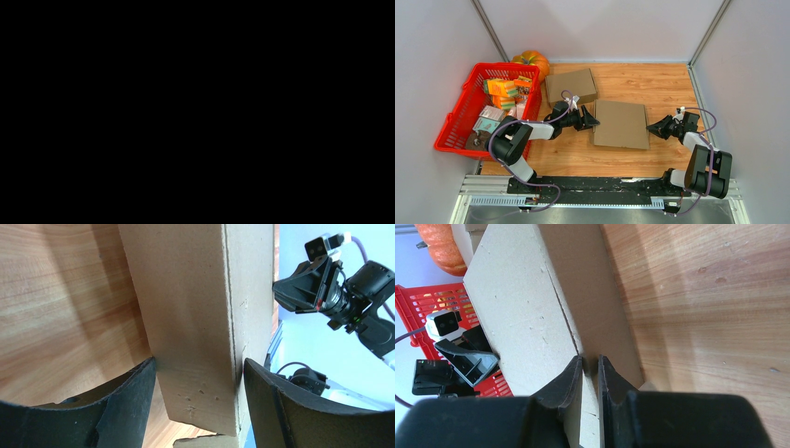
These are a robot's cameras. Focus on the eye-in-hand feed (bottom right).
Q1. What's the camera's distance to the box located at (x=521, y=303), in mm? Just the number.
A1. 193

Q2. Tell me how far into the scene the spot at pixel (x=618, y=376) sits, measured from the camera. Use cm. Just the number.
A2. 9.9

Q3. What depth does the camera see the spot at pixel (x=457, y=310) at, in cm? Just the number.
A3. 55.9

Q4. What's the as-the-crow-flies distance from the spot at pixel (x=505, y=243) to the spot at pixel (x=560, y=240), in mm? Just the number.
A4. 71

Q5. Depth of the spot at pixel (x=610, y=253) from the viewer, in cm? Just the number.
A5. 16.4

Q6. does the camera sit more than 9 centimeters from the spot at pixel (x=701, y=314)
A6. Yep

